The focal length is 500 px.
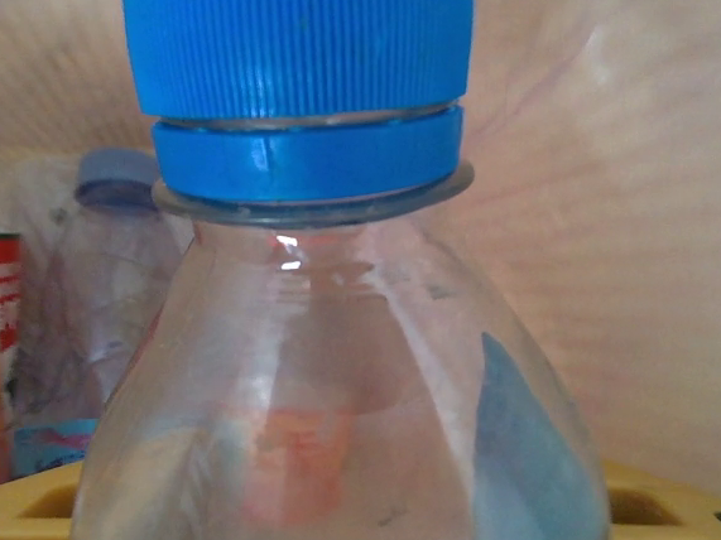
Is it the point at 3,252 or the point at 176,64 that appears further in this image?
the point at 3,252

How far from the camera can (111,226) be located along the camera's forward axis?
187mm

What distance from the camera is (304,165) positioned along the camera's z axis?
2.45 inches

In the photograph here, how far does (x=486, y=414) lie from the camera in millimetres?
67

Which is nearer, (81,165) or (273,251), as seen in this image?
(273,251)

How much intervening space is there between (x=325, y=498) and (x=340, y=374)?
0.61 inches

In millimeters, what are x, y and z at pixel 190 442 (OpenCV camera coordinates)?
(-21, 21, 61)

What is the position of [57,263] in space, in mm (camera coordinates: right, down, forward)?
(-111, -3, 178)

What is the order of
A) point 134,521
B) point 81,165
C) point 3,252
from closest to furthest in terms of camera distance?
1. point 134,521
2. point 3,252
3. point 81,165

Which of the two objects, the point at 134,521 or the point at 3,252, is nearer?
the point at 134,521

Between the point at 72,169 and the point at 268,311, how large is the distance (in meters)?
0.160

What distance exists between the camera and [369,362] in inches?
2.64

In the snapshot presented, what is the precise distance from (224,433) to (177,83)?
43mm

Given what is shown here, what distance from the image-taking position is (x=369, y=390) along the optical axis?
65 millimetres

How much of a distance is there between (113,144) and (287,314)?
0.150 m

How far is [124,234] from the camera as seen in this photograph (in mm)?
189

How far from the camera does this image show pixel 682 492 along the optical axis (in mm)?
68

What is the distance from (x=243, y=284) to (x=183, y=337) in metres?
0.011

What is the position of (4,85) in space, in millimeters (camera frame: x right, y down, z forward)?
(-98, -51, 133)

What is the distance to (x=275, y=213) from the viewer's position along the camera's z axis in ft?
0.218

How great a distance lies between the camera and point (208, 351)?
67 millimetres

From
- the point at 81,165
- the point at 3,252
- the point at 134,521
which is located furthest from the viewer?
the point at 81,165

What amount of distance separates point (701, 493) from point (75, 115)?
18.4 cm
